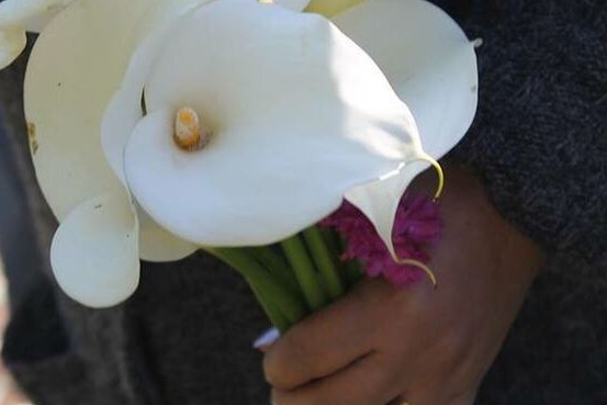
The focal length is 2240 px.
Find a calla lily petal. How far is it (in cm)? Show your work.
Pixel: (262, 125)
Opposite edges: (126, 165), (390, 88)
Size in pixels = sqrt((390 - 126)**2 + (165 - 88)**2) = 275 px
Physical size ~ 11.3 cm
Depth = focal length * physical size / size in pixels = 2240 * 11.3 / 275 = 92.0 cm
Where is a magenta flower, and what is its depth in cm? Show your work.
Pixel: (405, 237)
Opposite edges: (319, 225), (441, 233)
Size in pixels = sqrt((441 - 319)**2 + (233 - 225)**2) = 122 px
Physical size ~ 5.6 cm
Depth = focal length * physical size / size in pixels = 2240 * 5.6 / 122 = 102.8 cm
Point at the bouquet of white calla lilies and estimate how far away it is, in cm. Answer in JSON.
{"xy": [246, 48], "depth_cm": 93.1}
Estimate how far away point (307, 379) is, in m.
1.082
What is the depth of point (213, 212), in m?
0.913
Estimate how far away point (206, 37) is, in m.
0.940
